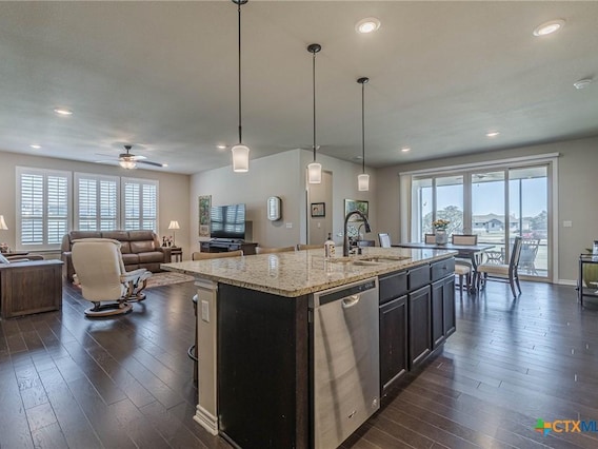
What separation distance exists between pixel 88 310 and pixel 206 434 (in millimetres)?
3385

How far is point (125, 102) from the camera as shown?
12.4ft

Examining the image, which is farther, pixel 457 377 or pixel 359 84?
pixel 359 84

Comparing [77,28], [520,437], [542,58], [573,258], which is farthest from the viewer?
[573,258]

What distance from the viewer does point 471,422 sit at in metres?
1.93

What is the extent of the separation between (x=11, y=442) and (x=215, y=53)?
3.08 m

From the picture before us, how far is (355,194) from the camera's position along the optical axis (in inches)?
308

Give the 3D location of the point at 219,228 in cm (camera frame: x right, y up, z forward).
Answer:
(-207, -9, 782)

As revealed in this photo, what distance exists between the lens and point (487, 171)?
22.7 ft

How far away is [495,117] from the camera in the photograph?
181 inches

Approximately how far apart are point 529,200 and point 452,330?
16.3ft

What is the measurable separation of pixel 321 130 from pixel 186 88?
2318 mm

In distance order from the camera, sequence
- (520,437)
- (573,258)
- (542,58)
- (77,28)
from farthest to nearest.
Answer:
(573,258) → (542,58) → (77,28) → (520,437)

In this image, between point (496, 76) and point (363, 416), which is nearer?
point (363, 416)

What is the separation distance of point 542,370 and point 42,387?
3.94m

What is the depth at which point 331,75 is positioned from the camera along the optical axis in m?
3.18

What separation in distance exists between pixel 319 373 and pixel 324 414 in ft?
0.73

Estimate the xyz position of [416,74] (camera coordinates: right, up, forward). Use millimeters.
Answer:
(1200, 1544, 3193)

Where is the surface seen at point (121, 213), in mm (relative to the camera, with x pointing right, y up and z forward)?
(-4779, 299, 8004)

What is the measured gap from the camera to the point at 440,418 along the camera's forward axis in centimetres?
196

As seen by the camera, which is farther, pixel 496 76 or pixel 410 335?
pixel 496 76

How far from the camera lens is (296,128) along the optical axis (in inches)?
193

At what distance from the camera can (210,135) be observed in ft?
17.2
